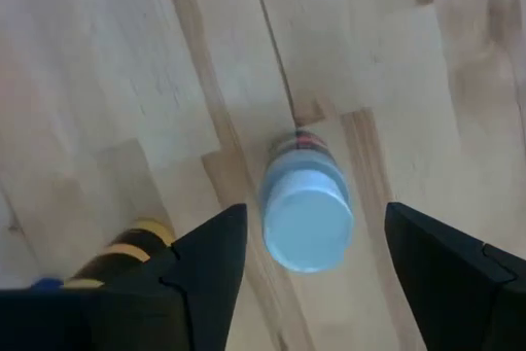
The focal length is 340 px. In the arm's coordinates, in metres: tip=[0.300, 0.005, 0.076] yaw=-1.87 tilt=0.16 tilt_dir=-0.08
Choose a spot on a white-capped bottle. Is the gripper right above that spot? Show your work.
White-capped bottle: pixel (307, 216)
Spot straight below the gripper: (325, 220)
Gap right in the picture: about -0.006 m
Gap up in the picture: about 0.006 m
Picture right, in the arm's axes = (cos(yaw), sin(yaw)) = (cos(-1.87), sin(-1.87)) = (-0.295, -0.956)
Picture up, in the arm's axes = (-sin(yaw), cos(yaw)) = (0.956, -0.295)
Move = gap right * picture right + gap up * picture up = -0.006 * (-0.295, -0.956) + 0.006 * (0.956, -0.295) = (0.008, 0.004) m
Goal = tip + move = (0.300, 0.005) + (0.008, 0.004) = (0.308, 0.009) m
Length of the move = sqrt(0.008^2 + 0.004^2) = 0.009 m
Lined up (within 0.02 m)? 0.009 < 0.02, so yes
